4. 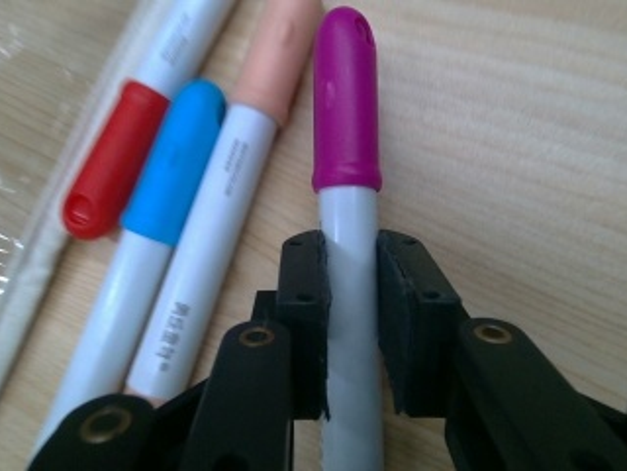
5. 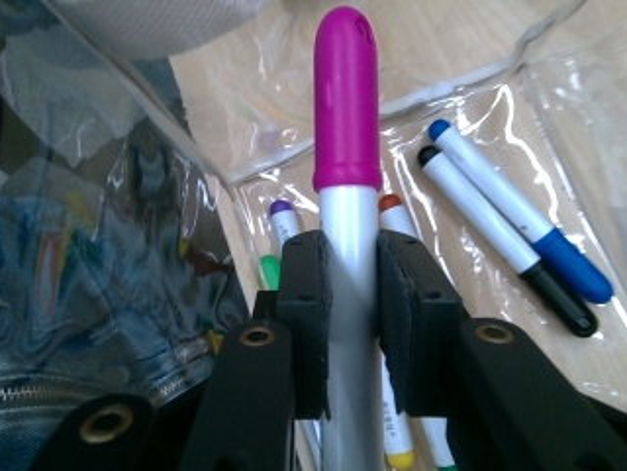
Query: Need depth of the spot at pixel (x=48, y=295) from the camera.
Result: 262 mm from the camera.
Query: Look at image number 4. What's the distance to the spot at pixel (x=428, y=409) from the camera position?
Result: I'd say 77 mm.
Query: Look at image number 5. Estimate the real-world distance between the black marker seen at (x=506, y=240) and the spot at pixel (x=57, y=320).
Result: About 264 mm.
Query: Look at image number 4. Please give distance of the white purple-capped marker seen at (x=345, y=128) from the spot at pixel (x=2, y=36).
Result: The distance is about 140 mm.
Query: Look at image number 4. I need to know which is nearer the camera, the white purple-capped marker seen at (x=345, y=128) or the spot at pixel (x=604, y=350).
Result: The nearer one is the white purple-capped marker seen at (x=345, y=128).
